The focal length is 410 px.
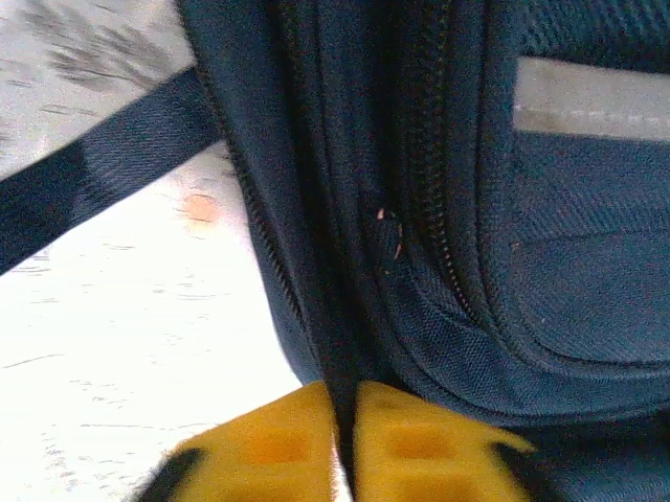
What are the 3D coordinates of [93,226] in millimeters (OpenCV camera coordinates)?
(-90, -9, 149)

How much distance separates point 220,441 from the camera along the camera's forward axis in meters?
0.066

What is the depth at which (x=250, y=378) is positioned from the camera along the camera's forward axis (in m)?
0.177

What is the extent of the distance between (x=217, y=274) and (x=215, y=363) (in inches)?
1.52

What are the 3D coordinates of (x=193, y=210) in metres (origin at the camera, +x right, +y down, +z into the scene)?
(-0.056, -0.016, 0.158)

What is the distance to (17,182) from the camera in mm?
139

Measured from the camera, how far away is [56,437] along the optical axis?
0.160m

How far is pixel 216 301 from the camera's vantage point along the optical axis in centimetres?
16.7

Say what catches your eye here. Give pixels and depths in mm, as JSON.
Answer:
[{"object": "dark strap", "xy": [94, 188], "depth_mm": 146}]

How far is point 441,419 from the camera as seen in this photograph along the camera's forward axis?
71mm

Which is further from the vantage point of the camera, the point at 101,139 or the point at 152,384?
the point at 152,384

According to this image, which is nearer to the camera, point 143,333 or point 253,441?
point 253,441

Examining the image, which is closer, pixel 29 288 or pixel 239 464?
pixel 239 464

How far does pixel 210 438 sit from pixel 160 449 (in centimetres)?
13.1

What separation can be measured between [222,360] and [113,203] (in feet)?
0.249

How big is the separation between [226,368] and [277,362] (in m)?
0.022

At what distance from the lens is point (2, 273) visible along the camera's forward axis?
144mm

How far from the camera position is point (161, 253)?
0.158 metres
